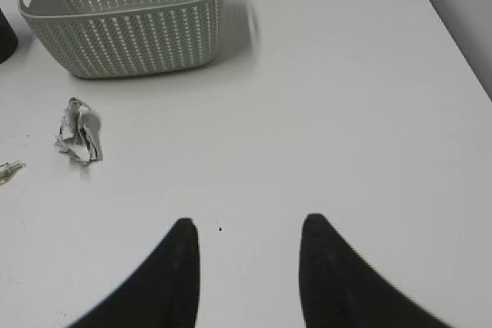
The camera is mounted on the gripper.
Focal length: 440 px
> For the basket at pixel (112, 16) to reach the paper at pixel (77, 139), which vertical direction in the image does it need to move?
down
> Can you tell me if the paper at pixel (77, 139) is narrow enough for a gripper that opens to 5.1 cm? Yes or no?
yes
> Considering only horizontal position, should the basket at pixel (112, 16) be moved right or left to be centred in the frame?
right
